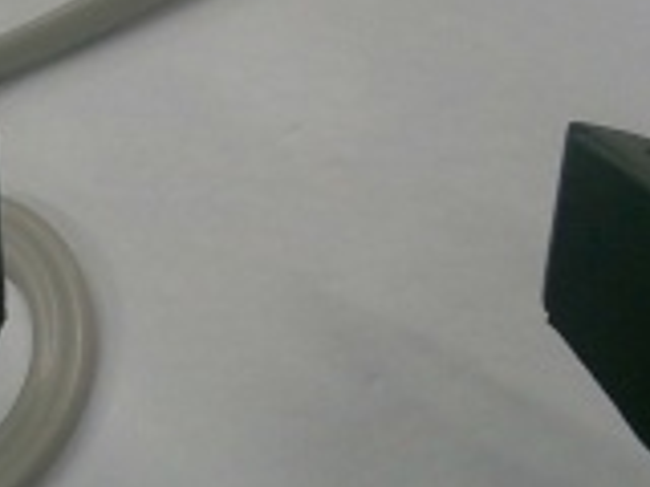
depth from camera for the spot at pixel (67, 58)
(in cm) Around 18.5 cm.
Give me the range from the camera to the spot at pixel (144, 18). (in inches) Approximately 7.4 in.
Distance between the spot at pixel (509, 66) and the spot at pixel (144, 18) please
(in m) About 0.077 m apart.
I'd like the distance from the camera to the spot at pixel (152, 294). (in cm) I'd estimate 16.6 cm.
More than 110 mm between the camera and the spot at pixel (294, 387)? Yep
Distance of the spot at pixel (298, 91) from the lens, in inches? Close to 7.0 in.
